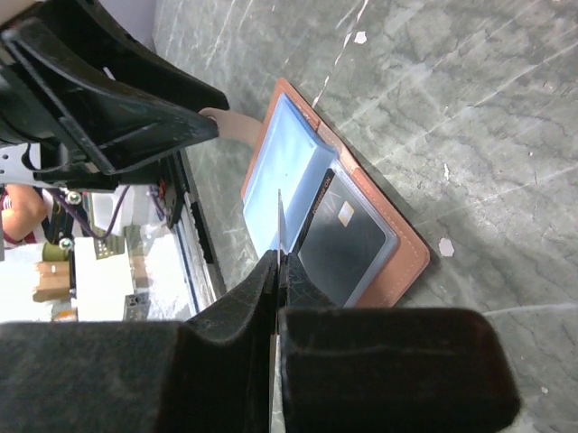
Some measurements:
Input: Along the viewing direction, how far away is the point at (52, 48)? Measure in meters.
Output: Approx. 0.199 m
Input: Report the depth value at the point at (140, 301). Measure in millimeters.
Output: Approx. 845 mm
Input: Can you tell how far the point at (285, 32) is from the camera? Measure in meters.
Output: Approx. 0.239 m
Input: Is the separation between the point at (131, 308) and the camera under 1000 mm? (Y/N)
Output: Y
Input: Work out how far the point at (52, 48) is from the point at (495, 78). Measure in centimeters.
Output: Approx. 22.6 cm
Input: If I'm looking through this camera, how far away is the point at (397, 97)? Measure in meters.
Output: Approx. 0.159 m
